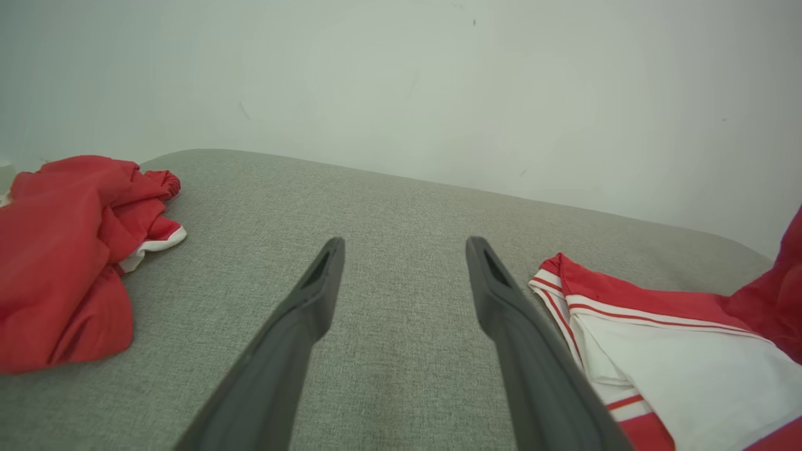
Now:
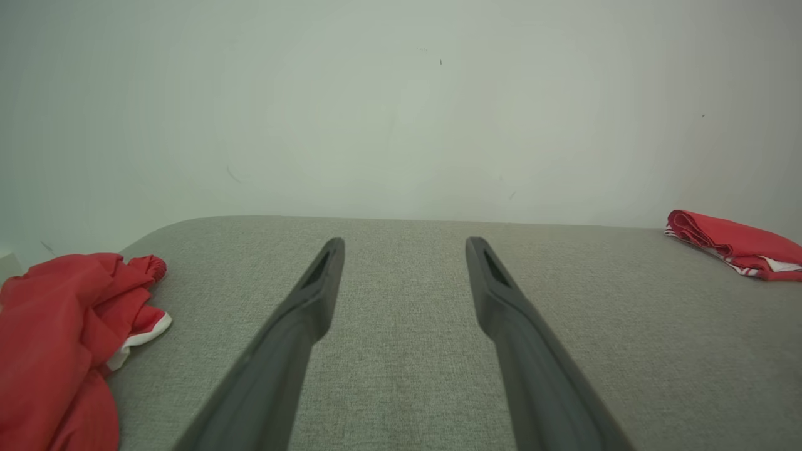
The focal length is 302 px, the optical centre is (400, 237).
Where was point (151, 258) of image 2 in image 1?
[167, 173]
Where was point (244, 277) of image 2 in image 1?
[259, 205]
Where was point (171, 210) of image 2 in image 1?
[179, 139]
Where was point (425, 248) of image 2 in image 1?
[438, 205]
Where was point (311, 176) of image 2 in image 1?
[327, 123]
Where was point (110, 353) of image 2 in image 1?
[127, 253]
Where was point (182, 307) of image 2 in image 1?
[196, 224]
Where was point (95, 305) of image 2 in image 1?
[113, 206]
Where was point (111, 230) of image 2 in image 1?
[115, 152]
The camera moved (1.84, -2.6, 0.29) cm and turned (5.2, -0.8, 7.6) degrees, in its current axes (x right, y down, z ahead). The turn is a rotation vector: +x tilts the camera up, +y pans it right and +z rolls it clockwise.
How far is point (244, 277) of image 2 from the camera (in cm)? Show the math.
Same point in image 1: (259, 205)
Lens distortion: small
Corrected for the turn = (259, 205) rotated by (-5.2, 0.8, -7.6) degrees = (263, 251)
Shift in y = 251 − 277 = -26 px
Pixels from centre = 251 − 237 = 14 px
Depth = (focal length × move down − pixels from centre × move ahead) / shift = (302 × (-2.6) − 14 × 0.29) / (-26) = (-785.2 − 4.06) / (-26) = -789.26 / (-26) = 30.4 cm
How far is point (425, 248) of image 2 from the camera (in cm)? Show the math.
Same point in image 1: (438, 205)
Lens distortion: small
Corrected for the turn = (438, 205) rotated by (-5.2, 0.8, -7.6) degrees = (439, 227)
Shift in y = 227 − 248 = -21 px
Pixels from centre = 227 − 237 = -10 px
Depth = (focal length × move down − pixels from centre × move ahead) / shift = (302 × (-2.6) − (-10) × 0.29) / (-21) = (-785.2 − (-2.9)) / (-21) = -782.3 / (-21) = 37.3 cm
